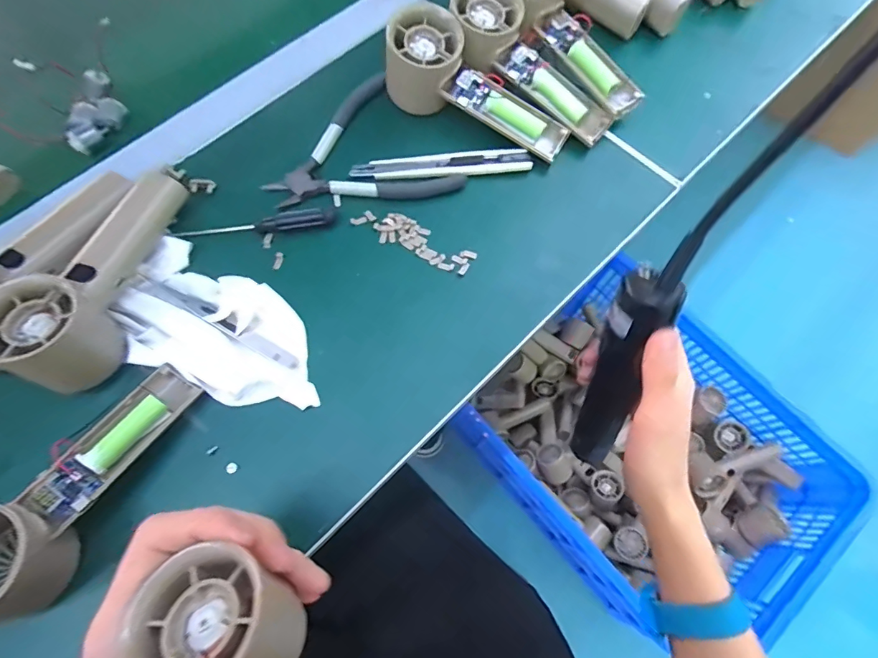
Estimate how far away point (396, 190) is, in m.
0.352
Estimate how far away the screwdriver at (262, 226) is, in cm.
33.3
